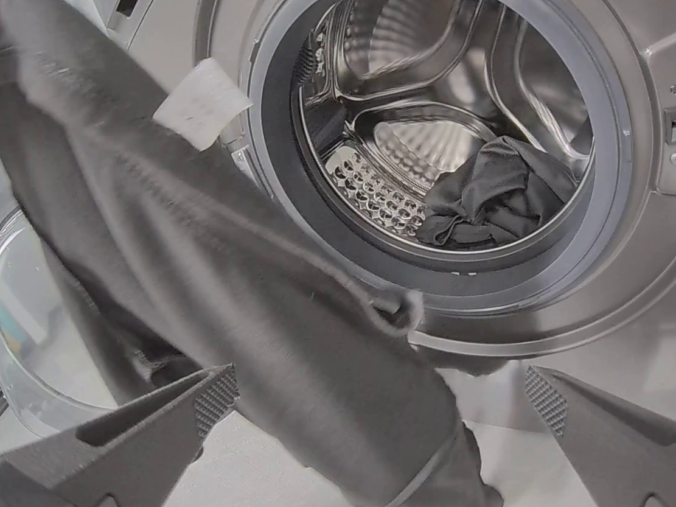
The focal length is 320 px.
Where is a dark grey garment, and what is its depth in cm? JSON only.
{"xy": [508, 190], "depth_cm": 34.6}
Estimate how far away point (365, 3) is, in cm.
45.6
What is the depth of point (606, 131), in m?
0.16
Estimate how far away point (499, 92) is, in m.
0.43
